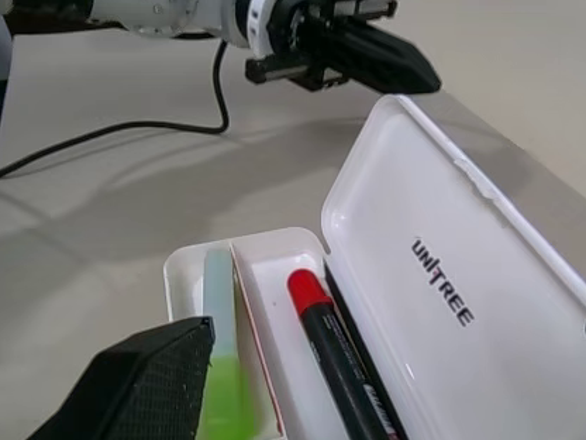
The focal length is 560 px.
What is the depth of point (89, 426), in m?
0.063
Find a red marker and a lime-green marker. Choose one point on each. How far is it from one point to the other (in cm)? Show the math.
Red marker: at (373, 437), depth ≈ 22.1 cm
Lime-green marker: at (230, 416), depth ≈ 22.8 cm
Offset across the image ≈ 5.9 cm
Depth offset = 22.8 - 22.1 = 0.7 cm
Total distance = √(offset across the image² + depth offset²) = √(5.9² + 0.7²) = 5.9 cm
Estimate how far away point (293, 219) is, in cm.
35.3
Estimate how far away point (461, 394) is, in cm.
21.5
